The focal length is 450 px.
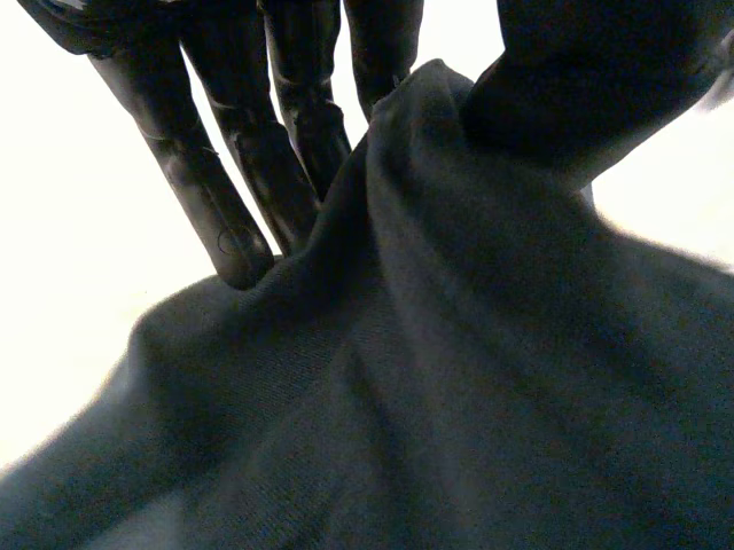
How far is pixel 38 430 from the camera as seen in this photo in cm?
54.8

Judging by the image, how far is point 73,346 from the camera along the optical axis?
57.1 centimetres

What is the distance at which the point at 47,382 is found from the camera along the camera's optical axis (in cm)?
55.7

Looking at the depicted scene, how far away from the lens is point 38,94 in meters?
0.594

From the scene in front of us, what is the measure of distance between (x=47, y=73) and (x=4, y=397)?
424mm

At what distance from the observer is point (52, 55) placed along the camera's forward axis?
60.5 centimetres

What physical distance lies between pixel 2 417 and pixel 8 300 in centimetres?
14.2

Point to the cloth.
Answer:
(458, 377)

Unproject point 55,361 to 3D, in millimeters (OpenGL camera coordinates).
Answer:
(-394, -104, -562)

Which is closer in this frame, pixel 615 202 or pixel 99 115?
pixel 99 115

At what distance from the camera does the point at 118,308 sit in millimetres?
591

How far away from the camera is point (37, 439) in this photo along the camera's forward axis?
547mm

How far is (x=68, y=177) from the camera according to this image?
593 millimetres

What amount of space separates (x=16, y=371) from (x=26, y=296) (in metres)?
0.094

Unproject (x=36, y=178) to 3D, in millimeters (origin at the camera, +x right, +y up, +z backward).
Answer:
(-433, 131, -581)

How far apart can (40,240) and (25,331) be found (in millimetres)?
118

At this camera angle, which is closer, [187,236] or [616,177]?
[187,236]
